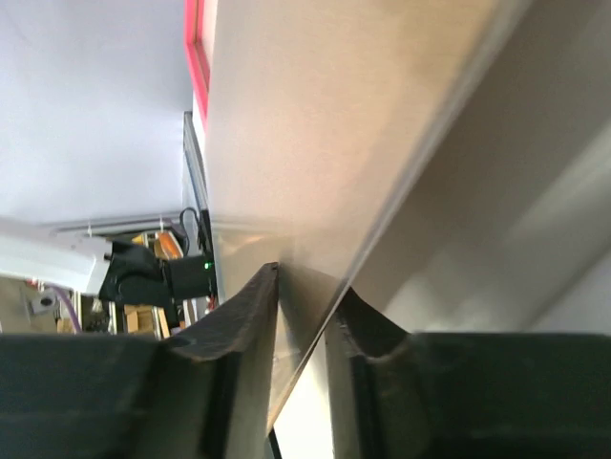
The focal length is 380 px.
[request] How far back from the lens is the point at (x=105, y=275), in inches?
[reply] 18.0 inches or so.
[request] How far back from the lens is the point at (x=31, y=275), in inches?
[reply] 16.7 inches or so.
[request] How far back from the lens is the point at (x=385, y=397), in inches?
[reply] 2.0 inches or so.
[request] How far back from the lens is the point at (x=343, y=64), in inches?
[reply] 4.2 inches or so.
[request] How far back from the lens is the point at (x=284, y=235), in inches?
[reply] 5.8 inches or so.
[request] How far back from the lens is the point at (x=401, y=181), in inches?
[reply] 3.4 inches or so.
